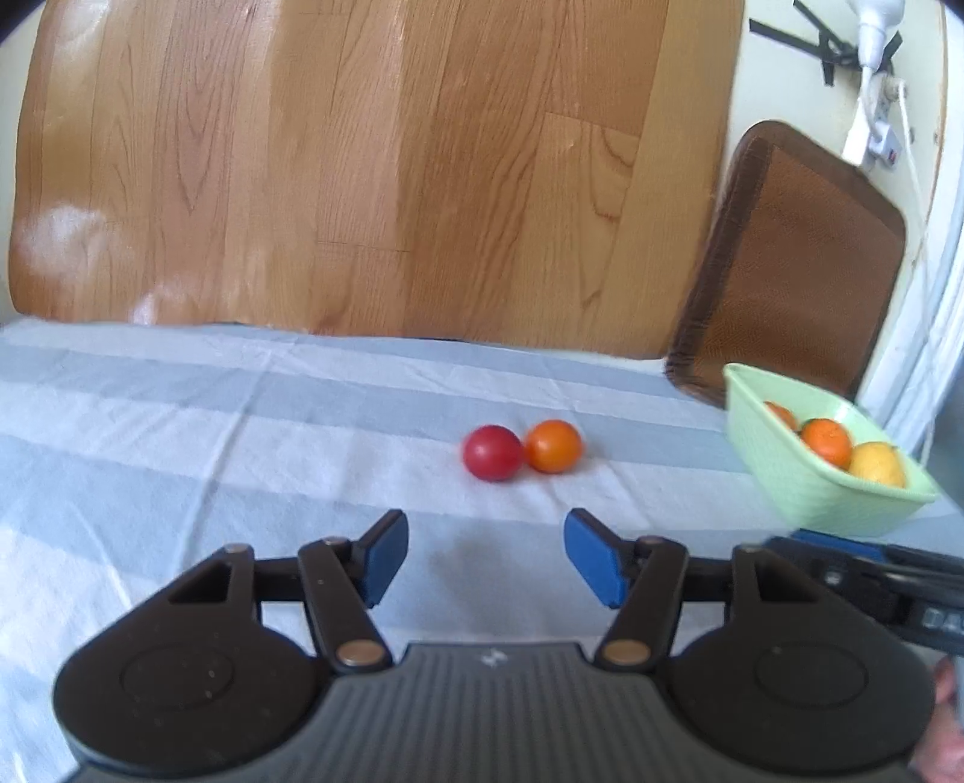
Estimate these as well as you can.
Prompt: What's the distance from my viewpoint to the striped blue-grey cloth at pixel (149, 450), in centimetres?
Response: Roughly 18.3 cm.

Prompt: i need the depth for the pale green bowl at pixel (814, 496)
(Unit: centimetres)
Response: Roughly 21.6 cm.

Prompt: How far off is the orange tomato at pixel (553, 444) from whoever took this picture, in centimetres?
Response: Roughly 23.4 cm.

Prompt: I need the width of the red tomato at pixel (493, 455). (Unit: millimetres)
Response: Roughly 30 mm.

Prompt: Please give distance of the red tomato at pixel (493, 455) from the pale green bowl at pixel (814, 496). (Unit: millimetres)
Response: Roughly 195 mm.

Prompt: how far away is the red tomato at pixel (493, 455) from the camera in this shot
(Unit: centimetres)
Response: Roughly 21.6 cm.

